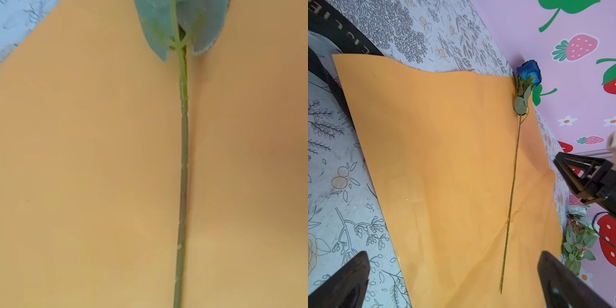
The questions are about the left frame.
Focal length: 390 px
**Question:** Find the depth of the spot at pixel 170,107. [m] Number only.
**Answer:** 0.200

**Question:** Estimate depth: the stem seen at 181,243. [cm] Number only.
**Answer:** 18.2

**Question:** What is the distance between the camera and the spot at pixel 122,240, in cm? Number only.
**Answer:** 19.7

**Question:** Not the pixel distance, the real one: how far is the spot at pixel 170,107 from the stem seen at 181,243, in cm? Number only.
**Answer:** 6.4

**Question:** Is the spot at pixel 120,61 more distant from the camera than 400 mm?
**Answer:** No

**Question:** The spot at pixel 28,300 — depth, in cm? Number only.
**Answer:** 21.3

